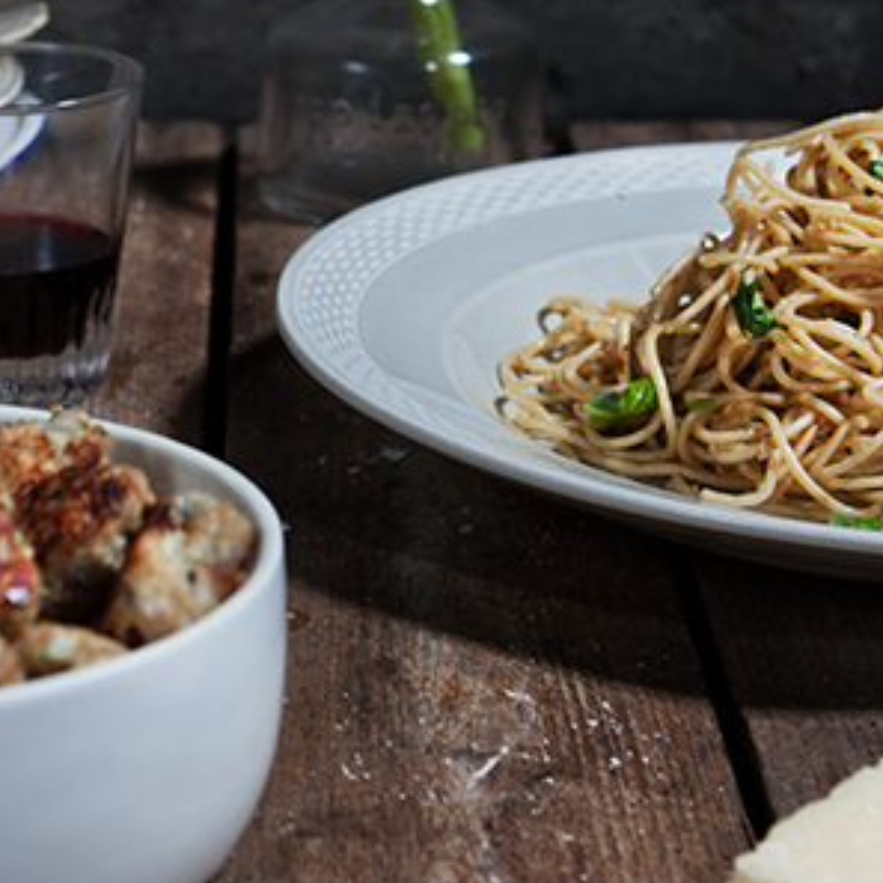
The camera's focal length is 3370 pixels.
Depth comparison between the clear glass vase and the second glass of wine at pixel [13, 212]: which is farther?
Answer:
clear glass vase
